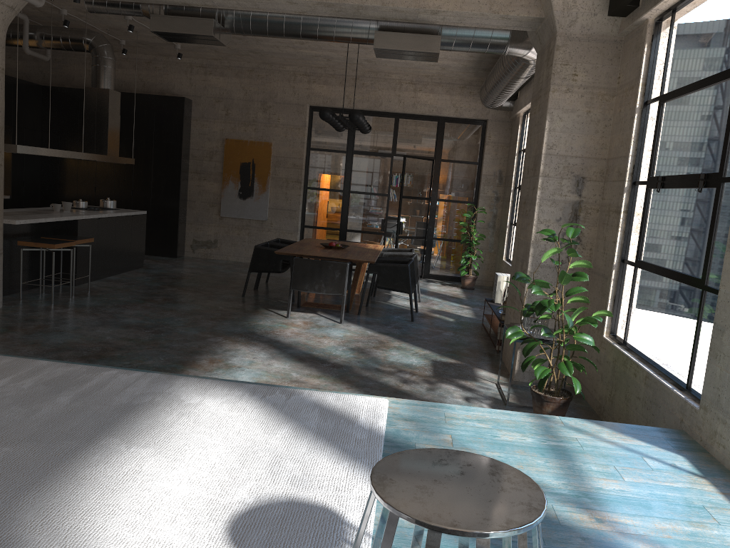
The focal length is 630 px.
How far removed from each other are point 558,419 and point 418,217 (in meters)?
8.72

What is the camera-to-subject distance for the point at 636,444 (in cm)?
334

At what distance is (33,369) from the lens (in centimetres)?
364

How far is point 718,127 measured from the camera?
12.2ft

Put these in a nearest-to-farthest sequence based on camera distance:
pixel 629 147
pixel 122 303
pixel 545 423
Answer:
pixel 545 423 → pixel 629 147 → pixel 122 303

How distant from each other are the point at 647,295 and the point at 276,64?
30.1 feet

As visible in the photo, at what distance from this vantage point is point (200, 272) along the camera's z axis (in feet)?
35.1

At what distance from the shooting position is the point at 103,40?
9.48 meters

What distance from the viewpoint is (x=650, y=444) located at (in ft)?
11.0

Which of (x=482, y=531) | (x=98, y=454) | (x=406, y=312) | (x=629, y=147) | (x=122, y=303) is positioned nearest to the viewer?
(x=482, y=531)

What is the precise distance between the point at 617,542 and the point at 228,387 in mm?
2171

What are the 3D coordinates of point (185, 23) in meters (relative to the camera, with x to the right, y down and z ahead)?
(-1.82, -2.54, 6.43)

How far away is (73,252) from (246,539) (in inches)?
263

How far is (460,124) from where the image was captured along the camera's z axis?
12.0 m

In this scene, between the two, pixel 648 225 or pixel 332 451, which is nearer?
pixel 332 451

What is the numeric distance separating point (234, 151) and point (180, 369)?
7567 mm

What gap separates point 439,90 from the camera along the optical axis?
11.8m

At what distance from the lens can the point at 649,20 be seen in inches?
193

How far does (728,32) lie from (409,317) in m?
5.39

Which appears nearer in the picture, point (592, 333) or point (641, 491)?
point (641, 491)

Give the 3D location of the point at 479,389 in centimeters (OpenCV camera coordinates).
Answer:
(101, 101, 557)

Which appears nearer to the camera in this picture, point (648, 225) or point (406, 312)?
point (648, 225)

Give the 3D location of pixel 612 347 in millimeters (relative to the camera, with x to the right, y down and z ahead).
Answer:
(1949, 577, 4989)
